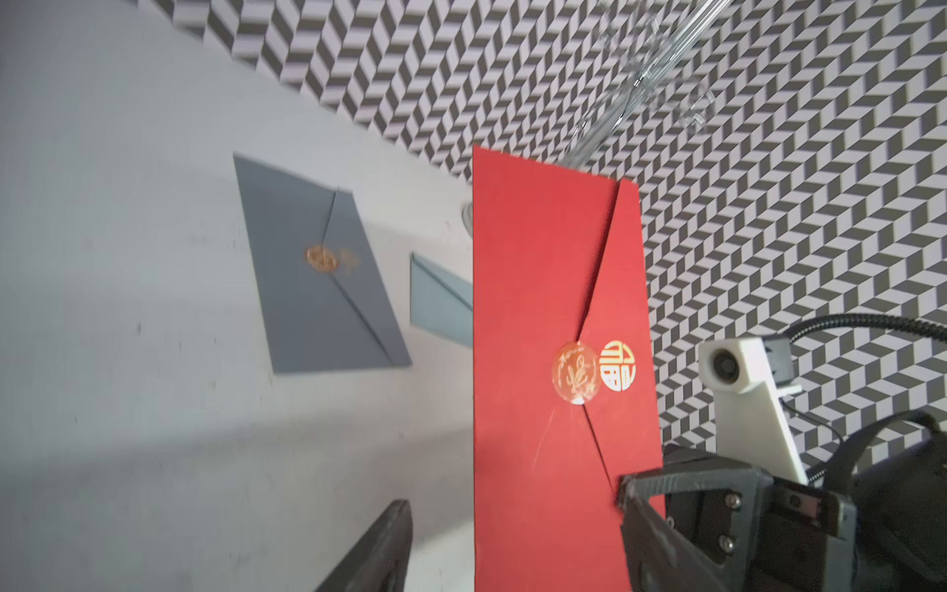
> Estimate the round gold seal sticker at pixel (x=576, y=376)'s real width, not how big it looks in the image.
1) 49 millimeters
2) 26 millimeters
2
> What is the distance between the camera and the round gold seal sticker at pixel (x=576, y=376)?
1) 310 millimeters
2) 173 millimeters
2
